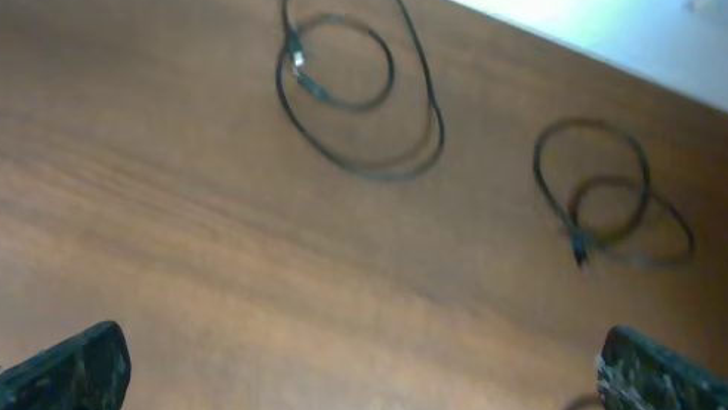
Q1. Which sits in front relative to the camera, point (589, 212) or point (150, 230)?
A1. Of point (150, 230) and point (589, 212), the one nearer the lens is point (150, 230).

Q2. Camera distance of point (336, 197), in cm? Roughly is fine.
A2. In this image, the depth of point (336, 197) is roughly 54 cm.

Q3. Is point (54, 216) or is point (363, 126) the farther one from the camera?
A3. Measured from the camera, the farther of point (54, 216) and point (363, 126) is point (363, 126).

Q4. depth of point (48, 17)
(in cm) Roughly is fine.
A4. The distance between the lens and point (48, 17) is 53 cm.

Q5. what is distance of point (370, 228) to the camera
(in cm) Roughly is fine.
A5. Judging by eye, point (370, 228) is 54 cm from the camera.

